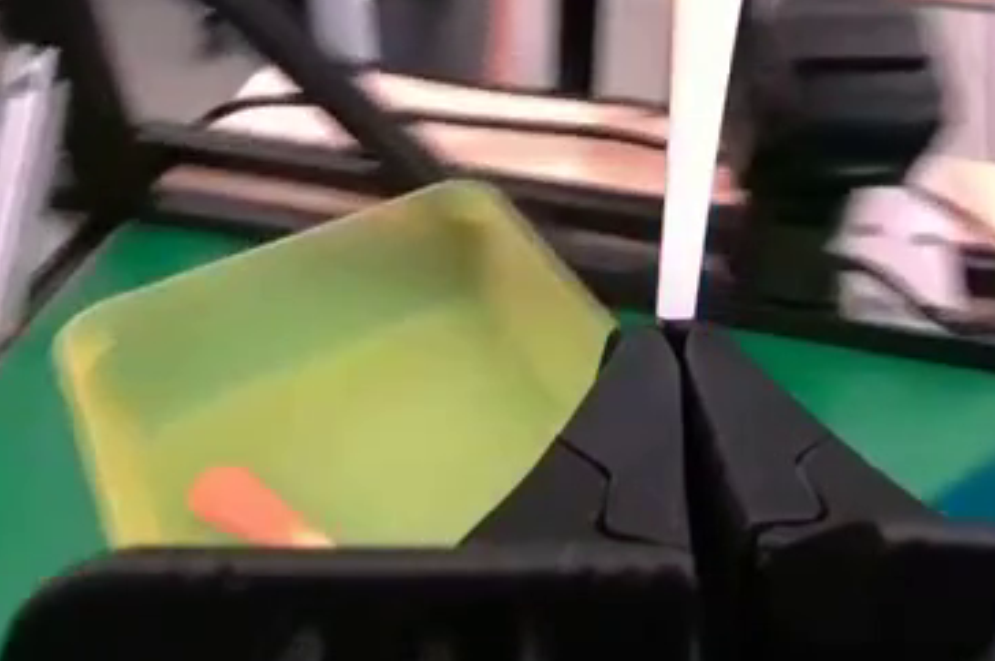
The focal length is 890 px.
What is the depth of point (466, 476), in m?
0.365
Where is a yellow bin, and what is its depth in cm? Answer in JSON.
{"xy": [364, 361], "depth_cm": 41.0}
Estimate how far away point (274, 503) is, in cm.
35.4
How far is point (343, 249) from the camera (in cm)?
38.7
